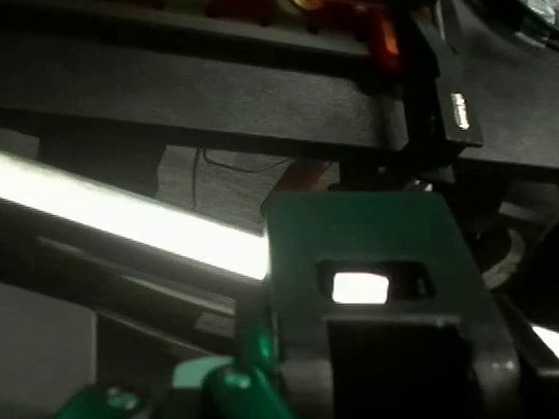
how far between pixel x=124, y=20 and pixel x=548, y=374
a. 15.6 cm
b. 25.4 cm
c. 9.6 cm
b
Which is nearest the camera out of pixel x=395, y=280 and pixel x=118, y=310?
a. pixel x=395, y=280
b. pixel x=118, y=310
a
Report the depth value at pixel x=548, y=374.
a. 13.4 cm
b. 23.5 cm
a
Compute the depth of pixel x=224, y=139 in camera coordinates.
a. 33.8 cm
b. 20.3 cm
a
Depth to pixel x=69, y=324, please.
a. 24.3 cm
b. 38.1 cm
a
Is pixel x=124, y=20 located more distant from the camera compared to pixel x=498, y=344?
a. No
b. Yes
b
